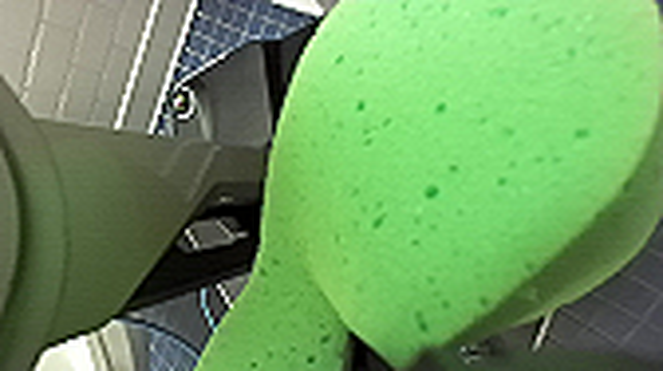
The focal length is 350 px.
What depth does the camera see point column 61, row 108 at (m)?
0.985 metres
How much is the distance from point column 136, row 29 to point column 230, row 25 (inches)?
13.6 inches
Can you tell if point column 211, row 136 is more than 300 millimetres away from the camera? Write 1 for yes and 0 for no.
1
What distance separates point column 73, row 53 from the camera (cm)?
95.0 centimetres
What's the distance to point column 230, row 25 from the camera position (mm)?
928 millimetres
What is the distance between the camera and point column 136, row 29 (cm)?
104.5 centimetres
